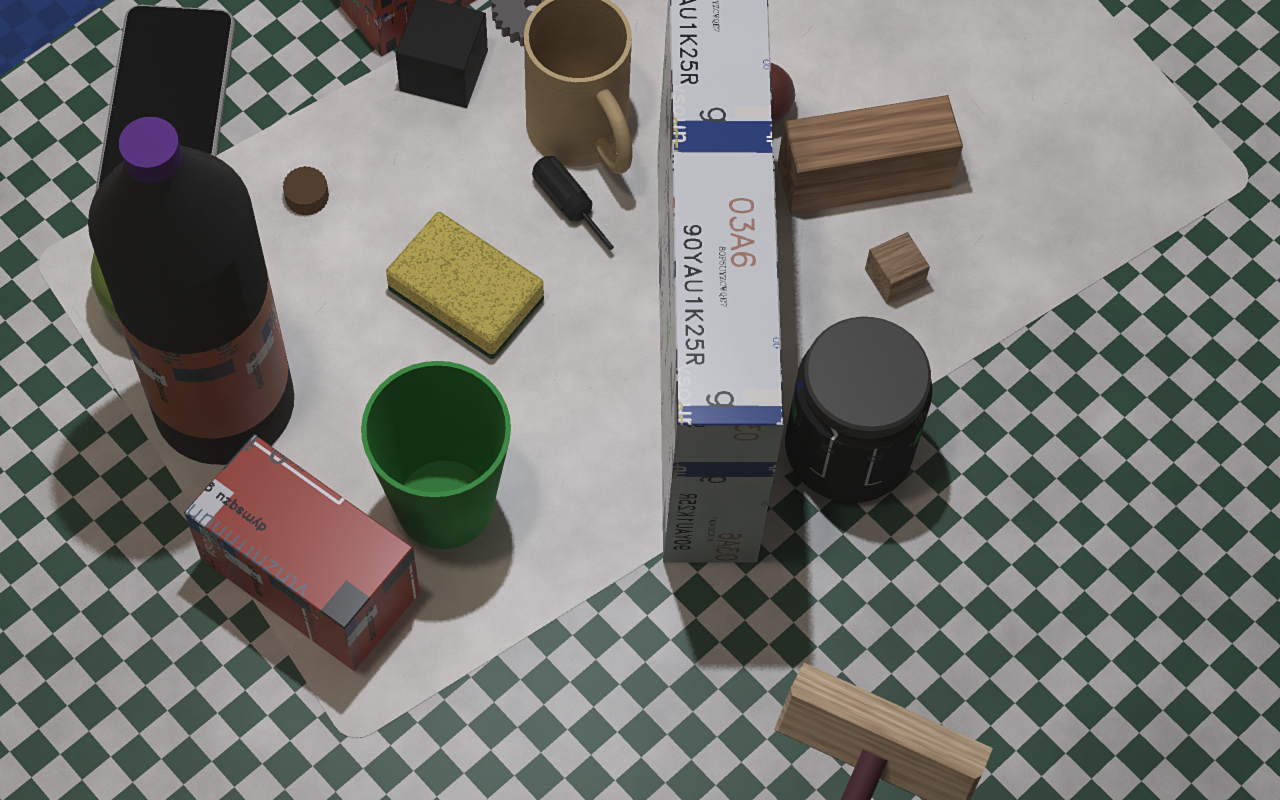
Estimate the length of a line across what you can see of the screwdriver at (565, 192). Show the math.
True size ≈ 7.6 cm
Edge pixels: (538, 160), (612, 248)
Apparent size = √((612 - 538)² + (248 - 160)²) = 115 px
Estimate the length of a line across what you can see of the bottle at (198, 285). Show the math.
True size ≈ 8.6 cm
Edge pixels: (117, 314), (264, 262)
Apparent size = √((264 - 117)² + (314 - 262)²) = 156 px
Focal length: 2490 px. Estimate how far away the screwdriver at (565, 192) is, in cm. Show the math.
Depth = focal length × true size / apparent size = 2490 × 7.6 / 115 = 164.6 cm
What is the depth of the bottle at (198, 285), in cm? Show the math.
Depth = focal length × true size / apparent size = 2490 × 8.6 / 156 = 137.3 cm
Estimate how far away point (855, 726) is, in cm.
107.7
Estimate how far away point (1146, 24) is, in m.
1.688
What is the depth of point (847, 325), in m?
1.462
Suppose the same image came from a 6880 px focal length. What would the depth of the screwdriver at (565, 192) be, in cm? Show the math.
Depth = focal length × true size / apparent size = 6880 × 7.6 / 115 = 454.7 cm
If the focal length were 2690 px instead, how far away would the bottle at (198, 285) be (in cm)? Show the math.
Depth = focal length × true size / apparent size = 2690 × 8.6 / 156 = 148.3 cm
